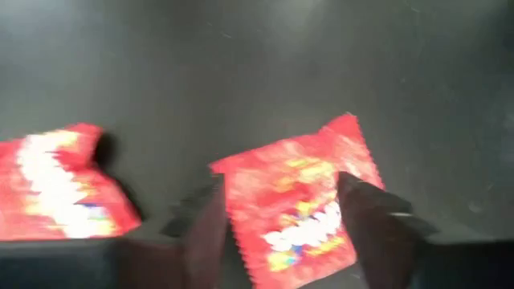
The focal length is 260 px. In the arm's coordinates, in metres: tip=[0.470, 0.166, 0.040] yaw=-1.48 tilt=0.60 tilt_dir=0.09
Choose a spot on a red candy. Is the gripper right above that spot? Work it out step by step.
Red candy: at (297, 197)
Where the gripper would land: (276, 190)
Error right in the image ≈ 0.011 m
Error up in the image ≈ -0.004 m
Image right, in the arm's axes = (cos(yaw), sin(yaw)) = (cos(-1.48), sin(-1.48)) = (0.091, -0.996)
Image up, in the arm's axes = (-sin(yaw), cos(yaw)) = (0.996, 0.091)
Move = error right × image right + error up × image up = 0.011 × (0.091, -0.996) + (-0.004) × (0.996, 0.091) = (-0.003, -0.011) m
Goal = tip + move = (0.470, 0.166) + (-0.003, -0.011) = (0.467, 0.155) m
Distance to move = √((-0.003)² + (-0.011)²) = 0.011 m
Lined up (within 0.02 m)? 0.011 < 0.02, so yes
